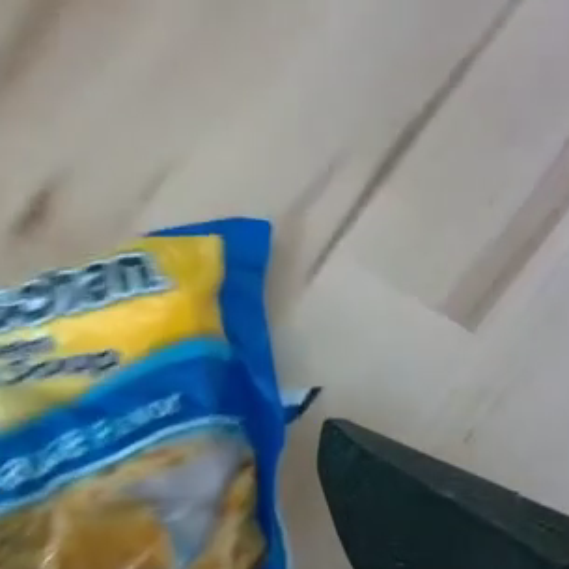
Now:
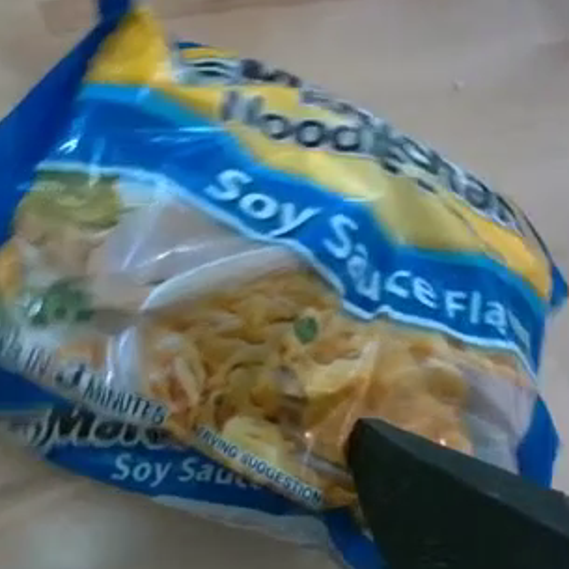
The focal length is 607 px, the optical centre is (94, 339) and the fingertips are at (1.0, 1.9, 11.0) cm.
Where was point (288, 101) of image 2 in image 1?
out of view
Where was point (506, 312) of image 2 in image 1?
[140, 407]
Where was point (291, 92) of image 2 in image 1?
out of view
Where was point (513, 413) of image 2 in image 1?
[178, 489]
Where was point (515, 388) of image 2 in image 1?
[172, 469]
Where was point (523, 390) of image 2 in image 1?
[189, 460]
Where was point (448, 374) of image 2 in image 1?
[113, 501]
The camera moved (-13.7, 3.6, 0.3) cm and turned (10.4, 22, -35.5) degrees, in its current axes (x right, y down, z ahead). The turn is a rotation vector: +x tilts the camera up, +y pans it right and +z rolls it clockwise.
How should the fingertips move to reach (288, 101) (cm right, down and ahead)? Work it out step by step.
Match in image 1: out of view, so can't triangulate
Depth ≈ 11.7 cm
Right of the camera = (x - centre x) * depth / focal length = (288 - 94) * 11.7 / 607 = 3.7 cm
Down from the camera = (y - centre y) * depth / focal length = (101 - 339) * 11.7 / 607 = -4.6 cm
Offset = (right, down, depth) - fingertips = (3.7, -4.6, 11.7) - (1.0, 1.9, 11.0) = (2.7, -6.5, 0.7) cm
Between the fingers? no
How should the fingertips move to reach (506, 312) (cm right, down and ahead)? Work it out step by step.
Match in image 1: (140, 407)
Lens distortion: small
Without the rotation = (140, 407) rotated by (-10.4, -22, 35.5) degrees = (-178, 464)
Parallax in x = -178 - 506 = -684 px
Pixels from centre = -178 - 94 = -272 px
Depth = (focal length * move right - pixels from centre * move ahead) / parallax = (607 * (-13.7) - (-272) * 0.3) / (-684) = (-8315.9 - (-81.6)) / (-684) = -8234.3 / (-684) = 12.0 cm
Right of the camera = (x - centre x) * depth / focal length = (506 - 94) * 12.0 / 607 = 8.1 cm
Down from the camera = (y - centre y) * depth / focal length = (312 - 339) * 12.0 / 607 = -0.5 cm
Offset = (right, down, depth) - fingertips = (8.1, -0.5, 12.0) - (1.0, 1.9, 11.0) = (7.1, -2.4, 1.0) cm
Between the fingers? no
